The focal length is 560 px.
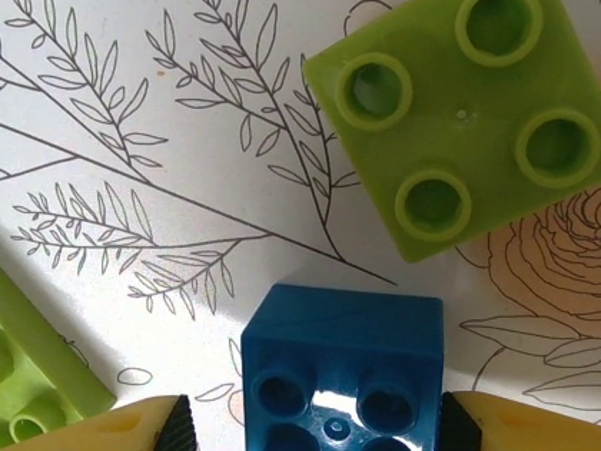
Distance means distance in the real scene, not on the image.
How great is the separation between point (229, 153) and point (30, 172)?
4.2 centimetres

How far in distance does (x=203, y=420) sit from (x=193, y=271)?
1.35 inches

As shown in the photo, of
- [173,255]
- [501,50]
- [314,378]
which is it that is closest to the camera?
[501,50]

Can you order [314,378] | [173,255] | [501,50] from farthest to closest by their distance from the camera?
[173,255], [314,378], [501,50]

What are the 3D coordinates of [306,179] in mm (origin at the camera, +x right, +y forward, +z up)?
(1, 98, 8)

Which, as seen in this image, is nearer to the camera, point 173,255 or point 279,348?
point 279,348

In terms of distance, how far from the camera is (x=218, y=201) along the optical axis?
10.3 centimetres

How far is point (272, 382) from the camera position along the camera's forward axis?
0.292 ft

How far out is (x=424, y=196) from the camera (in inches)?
2.87

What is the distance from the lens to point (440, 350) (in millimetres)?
83

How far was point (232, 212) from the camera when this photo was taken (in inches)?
4.06

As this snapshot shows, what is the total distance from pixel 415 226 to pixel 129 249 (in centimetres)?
6.3

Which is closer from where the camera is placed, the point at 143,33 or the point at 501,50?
the point at 501,50

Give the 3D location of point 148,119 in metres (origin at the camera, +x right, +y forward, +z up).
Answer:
(-0.028, 0.101, 0.019)

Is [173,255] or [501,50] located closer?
[501,50]

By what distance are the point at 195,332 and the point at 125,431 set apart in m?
0.036

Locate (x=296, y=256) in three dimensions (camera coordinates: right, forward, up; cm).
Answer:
(-0.1, 10.3, -0.6)

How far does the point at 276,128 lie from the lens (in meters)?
0.096

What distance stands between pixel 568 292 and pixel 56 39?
0.100 meters

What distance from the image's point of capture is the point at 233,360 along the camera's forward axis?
113 millimetres

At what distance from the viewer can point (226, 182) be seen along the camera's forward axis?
101 millimetres

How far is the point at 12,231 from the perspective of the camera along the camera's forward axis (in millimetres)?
116

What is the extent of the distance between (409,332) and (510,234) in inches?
0.95
